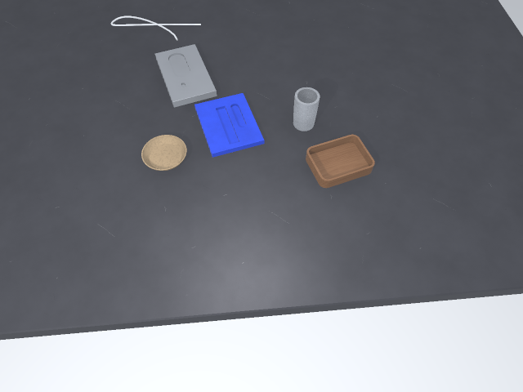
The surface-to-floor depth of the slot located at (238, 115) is 0.5 centimeters.
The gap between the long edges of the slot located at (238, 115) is 1.5 centimeters.
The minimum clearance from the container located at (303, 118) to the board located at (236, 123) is 6.2 centimeters.
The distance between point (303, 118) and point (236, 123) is 11.6 centimeters.
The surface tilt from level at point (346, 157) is 0 degrees.
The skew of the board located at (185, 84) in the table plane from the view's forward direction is 21 degrees.
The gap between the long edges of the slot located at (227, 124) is 1.8 centimeters.
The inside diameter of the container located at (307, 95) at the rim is 3.3 centimeters.
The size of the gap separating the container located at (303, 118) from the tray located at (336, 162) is 4.7 centimeters.
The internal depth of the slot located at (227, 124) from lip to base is 0.6 centimeters.
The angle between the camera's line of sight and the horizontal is 58 degrees.
